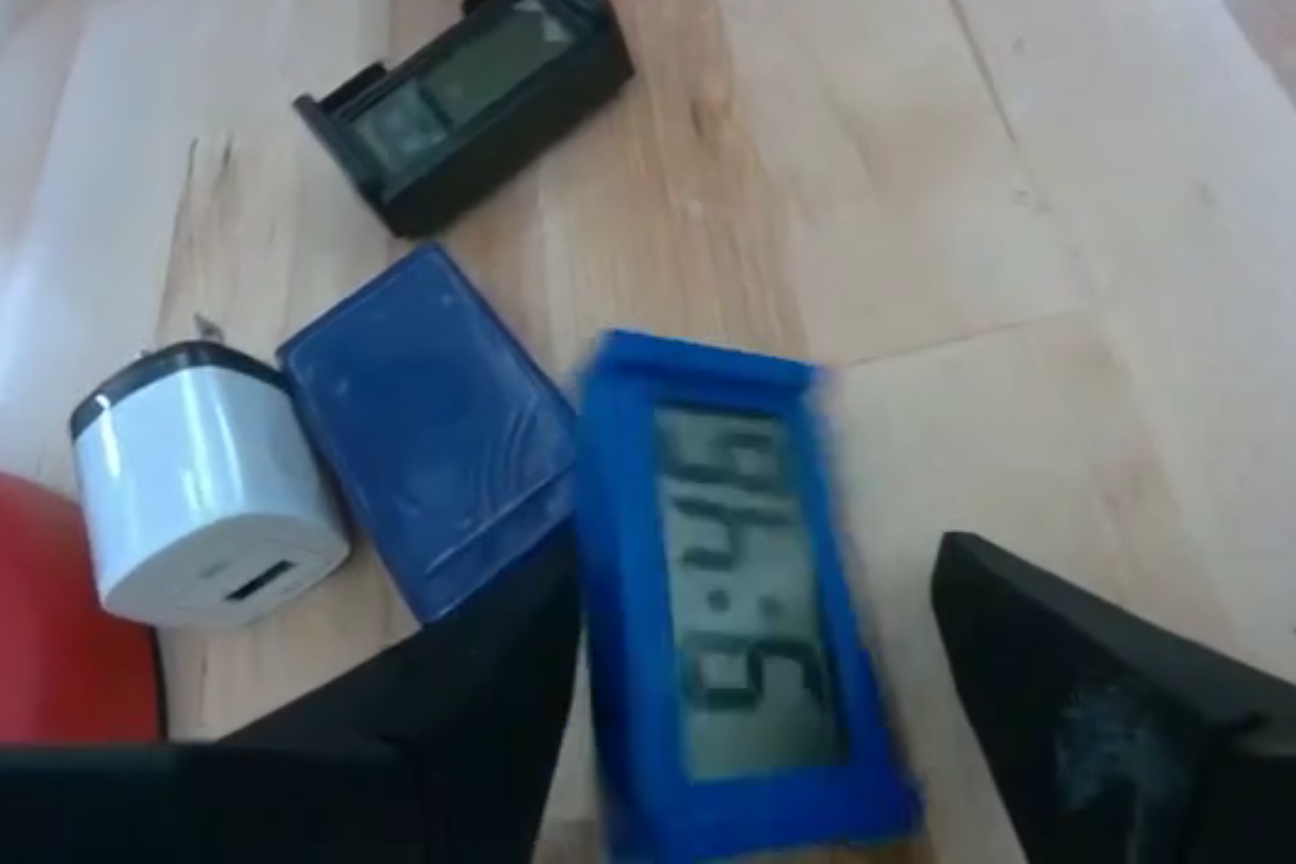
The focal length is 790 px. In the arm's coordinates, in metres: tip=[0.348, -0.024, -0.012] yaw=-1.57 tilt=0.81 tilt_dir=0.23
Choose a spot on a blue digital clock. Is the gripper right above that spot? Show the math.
Blue digital clock: pixel (730, 596)
Spot straight below the gripper: (770, 569)
Error right in the picture ≈ -0.003 m
Error up in the picture ≈ -0.007 m
Picture right, in the arm's axes = (cos(yaw), sin(yaw)) = (cos(-1.57), sin(-1.57)) = (0.001, -1.000)
Picture up, in the arm's axes = (-sin(yaw), cos(yaw)) = (1.000, 0.001)
Move = error right × picture right + error up × picture up = -0.003 × (0.001, -1.000) + (-0.007) × (1.000, 0.001) = (-0.007, 0.003) m
Goal = tip + move = (0.348, -0.024) + (-0.007, 0.003) = (0.341, -0.021) m
Distance to move = √((-0.007)² + 0.003²) = 0.008 m
Lined up (within 0.02 m)? 0.008 < 0.02, so yes
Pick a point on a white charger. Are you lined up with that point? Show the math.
White charger: pixel (206, 486)
Spot straight below the gripper: (770, 569)
Error right in the picture ≈ -0.075 m
Error up in the picture ≈ 0.010 m
Picture right, in the arm's axes = (cos(yaw), sin(yaw)) = (cos(-1.57), sin(-1.57)) = (0.001, -1.000)
Picture up, in the arm's axes = (-sin(yaw), cos(yaw)) = (1.000, 0.001)
Move = error right × picture right + error up × picture up = -0.075 × (0.001, -1.000) + 0.010 × (1.000, 0.001) = (0.010, 0.075) m
Goal = tip + move = (0.348, -0.024) + (0.010, 0.075) = (0.358, 0.051) m
Distance to move = √(0.010² + 0.075²) = 0.076 m
Lined up (within 0.02 m)? 0.076 ≥ 0.02, so no
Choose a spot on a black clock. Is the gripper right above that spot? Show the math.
Black clock: pixel (462, 96)
Spot straight below the gripper: (770, 569)
Error right in the picture ≈ -0.056 m
Error up in the picture ≈ 0.095 m
Picture right, in the arm's axes = (cos(yaw), sin(yaw)) = (cos(-1.57), sin(-1.57)) = (0.001, -1.000)
Picture up, in the arm's axes = (-sin(yaw), cos(yaw)) = (1.000, 0.001)
Move = error right × picture right + error up × picture up = -0.056 × (0.001, -1.000) + 0.095 × (1.000, 0.001) = (0.095, 0.056) m
Goal = tip + move = (0.348, -0.024) + (0.095, 0.056) = (0.443, 0.032) m
Distance to move = √(0.095² + 0.056²) = 0.110 m
Lined up (within 0.02 m)? 0.110 ≥ 0.02, so no
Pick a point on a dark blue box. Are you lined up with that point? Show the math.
Dark blue box: pixel (438, 425)
Spot straight below the gripper: (770, 569)
Error right in the picture ≈ -0.049 m
Error up in the picture ≈ 0.023 m
Picture right, in the arm's axes = (cos(yaw), sin(yaw)) = (cos(-1.57), sin(-1.57)) = (0.001, -1.000)
Picture up, in the arm's axes = (-sin(yaw), cos(yaw)) = (1.000, 0.001)
Move = error right × picture right + error up × picture up = -0.049 × (0.001, -1.000) + 0.023 × (1.000, 0.001) = (0.023, 0.049) m
Goal = tip + move = (0.348, -0.024) + (0.023, 0.049) = (0.371, 0.025) m
Distance to move = √(0.023² + 0.049²) = 0.054 m
Lined up (within 0.02 m)? 0.054 ≥ 0.02, so no
